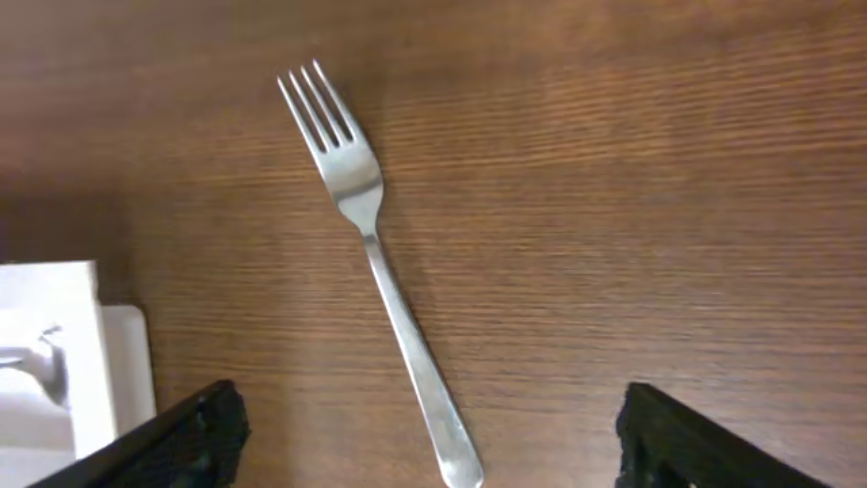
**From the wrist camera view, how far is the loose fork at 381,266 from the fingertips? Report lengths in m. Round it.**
0.11

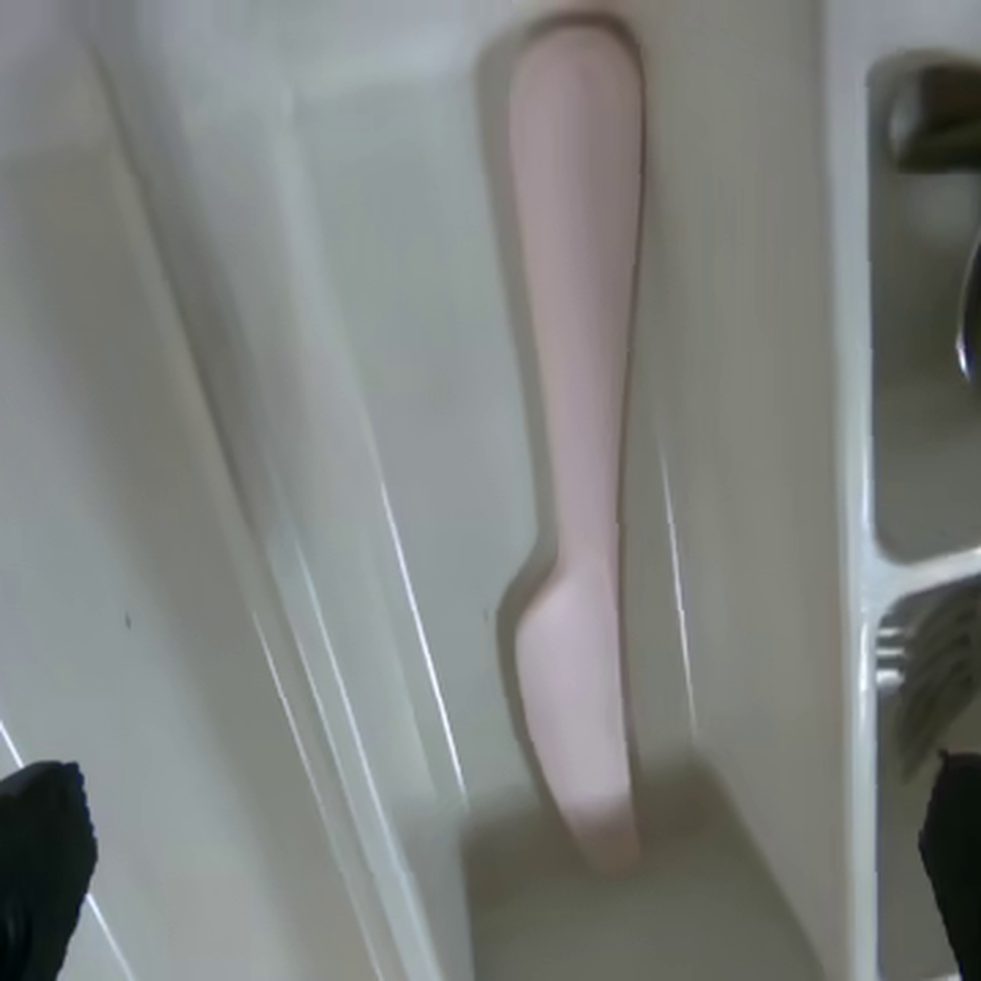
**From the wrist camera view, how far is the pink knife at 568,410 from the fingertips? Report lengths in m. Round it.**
0.09

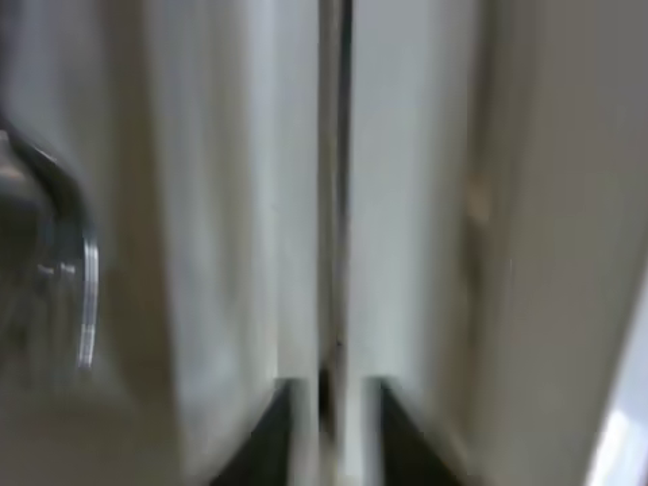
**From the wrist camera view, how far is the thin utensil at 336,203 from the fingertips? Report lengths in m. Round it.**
0.06

